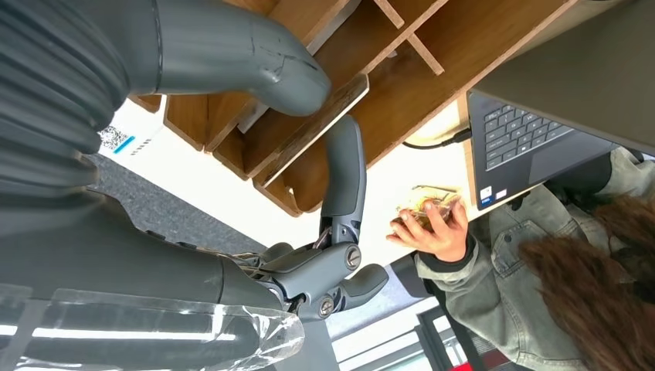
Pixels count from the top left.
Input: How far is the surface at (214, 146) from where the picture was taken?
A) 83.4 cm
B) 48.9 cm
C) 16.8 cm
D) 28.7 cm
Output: C) 16.8 cm
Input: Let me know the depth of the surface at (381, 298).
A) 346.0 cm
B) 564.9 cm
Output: A) 346.0 cm
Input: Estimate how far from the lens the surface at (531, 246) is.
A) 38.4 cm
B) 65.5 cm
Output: B) 65.5 cm
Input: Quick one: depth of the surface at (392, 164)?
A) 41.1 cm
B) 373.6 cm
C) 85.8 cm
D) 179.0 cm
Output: A) 41.1 cm
